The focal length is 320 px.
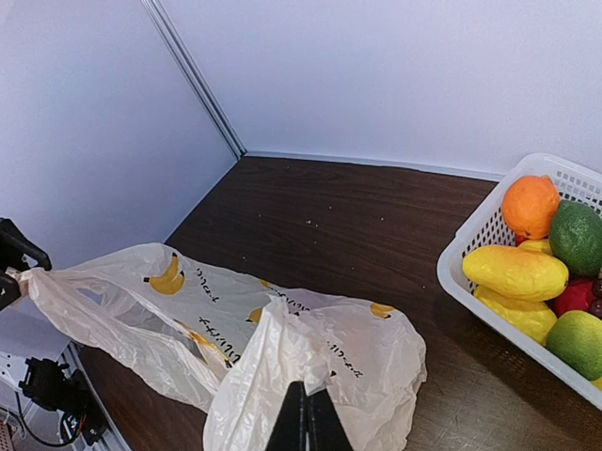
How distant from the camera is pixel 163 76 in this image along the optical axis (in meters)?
0.709

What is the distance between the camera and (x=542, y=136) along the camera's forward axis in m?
0.404

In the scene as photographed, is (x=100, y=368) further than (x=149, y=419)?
Yes

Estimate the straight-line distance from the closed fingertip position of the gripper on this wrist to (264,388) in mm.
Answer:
17

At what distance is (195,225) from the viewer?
29.23 inches

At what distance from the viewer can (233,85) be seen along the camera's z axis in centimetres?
73.5

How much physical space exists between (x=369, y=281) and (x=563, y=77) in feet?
1.402

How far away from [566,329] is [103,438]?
699mm

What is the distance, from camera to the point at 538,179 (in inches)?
11.54

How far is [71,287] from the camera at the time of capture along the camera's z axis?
21.0 cm

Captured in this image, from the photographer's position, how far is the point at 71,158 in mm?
575

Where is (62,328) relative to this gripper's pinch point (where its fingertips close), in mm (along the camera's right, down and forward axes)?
(-191, 27, 97)

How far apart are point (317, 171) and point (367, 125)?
155mm

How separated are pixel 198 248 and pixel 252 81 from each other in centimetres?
40.4

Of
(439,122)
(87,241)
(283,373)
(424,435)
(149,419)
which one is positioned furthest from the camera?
(87,241)

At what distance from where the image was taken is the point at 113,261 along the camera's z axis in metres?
0.258

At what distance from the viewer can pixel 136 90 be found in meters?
0.664

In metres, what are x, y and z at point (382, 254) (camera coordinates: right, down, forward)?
(0.119, 0.047, 0.486)

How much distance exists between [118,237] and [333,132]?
0.579m

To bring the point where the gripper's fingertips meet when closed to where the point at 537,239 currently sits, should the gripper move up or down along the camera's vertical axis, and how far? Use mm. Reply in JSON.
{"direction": "up", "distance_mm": 36}

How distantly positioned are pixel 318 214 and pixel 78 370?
2.091 ft

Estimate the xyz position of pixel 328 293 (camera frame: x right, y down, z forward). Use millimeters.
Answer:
(35, 105, 472)

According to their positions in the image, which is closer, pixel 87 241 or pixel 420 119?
pixel 420 119

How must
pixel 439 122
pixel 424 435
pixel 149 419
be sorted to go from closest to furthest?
1. pixel 424 435
2. pixel 149 419
3. pixel 439 122

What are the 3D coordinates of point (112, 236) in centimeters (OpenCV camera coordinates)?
(-47.7, 3.1, 68.9)

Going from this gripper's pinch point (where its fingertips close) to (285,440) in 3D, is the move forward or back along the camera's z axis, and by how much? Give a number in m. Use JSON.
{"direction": "back", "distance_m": 0.032}

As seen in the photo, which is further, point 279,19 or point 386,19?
point 279,19
